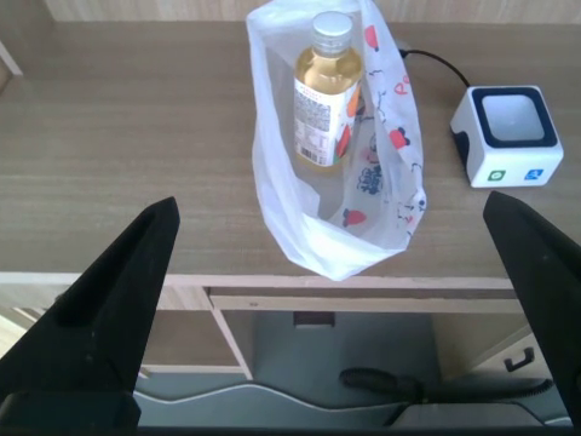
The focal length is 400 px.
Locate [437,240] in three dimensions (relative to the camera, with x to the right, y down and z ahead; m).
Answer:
(0.165, 0.026, 0.445)

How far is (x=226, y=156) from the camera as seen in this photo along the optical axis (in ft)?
1.697

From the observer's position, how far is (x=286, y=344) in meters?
1.094

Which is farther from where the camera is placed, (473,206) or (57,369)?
(473,206)

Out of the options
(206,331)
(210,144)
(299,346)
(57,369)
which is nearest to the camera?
(57,369)

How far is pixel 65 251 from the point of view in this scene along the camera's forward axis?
17.29 inches

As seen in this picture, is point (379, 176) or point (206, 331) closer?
point (379, 176)

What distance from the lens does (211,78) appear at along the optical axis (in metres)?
0.608

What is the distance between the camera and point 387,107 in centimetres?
47.3

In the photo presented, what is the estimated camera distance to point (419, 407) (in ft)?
3.298

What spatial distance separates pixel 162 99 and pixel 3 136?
21.8 centimetres

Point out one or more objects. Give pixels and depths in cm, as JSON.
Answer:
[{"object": "scanner", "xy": [507, 133], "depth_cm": 45.9}, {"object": "shopping bag", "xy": [337, 144], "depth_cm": 46.1}]

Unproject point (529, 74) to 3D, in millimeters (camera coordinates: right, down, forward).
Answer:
(370, -222, 615)

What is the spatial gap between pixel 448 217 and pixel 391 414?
744 mm

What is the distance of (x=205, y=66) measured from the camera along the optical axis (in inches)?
24.58

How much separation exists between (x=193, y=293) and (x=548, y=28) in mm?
733

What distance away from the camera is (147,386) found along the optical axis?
1030mm

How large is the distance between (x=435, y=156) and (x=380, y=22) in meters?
0.179
